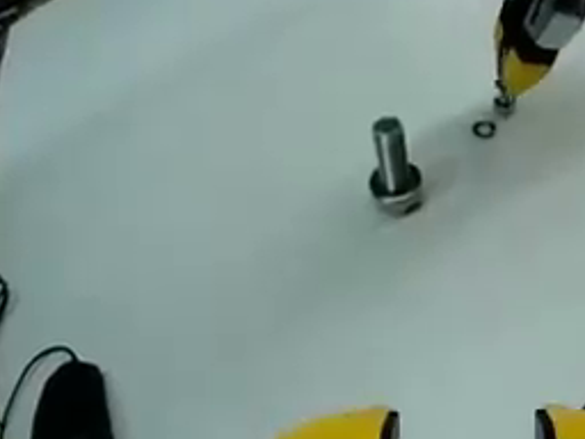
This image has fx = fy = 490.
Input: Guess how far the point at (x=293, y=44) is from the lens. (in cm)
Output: about 50.2 cm
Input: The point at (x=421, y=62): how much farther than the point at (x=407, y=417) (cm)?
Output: about 18.2 cm
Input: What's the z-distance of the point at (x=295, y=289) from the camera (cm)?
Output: about 31.3 cm
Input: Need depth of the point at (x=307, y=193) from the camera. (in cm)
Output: about 36.1 cm
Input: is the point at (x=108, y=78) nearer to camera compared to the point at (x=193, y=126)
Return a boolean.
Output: false
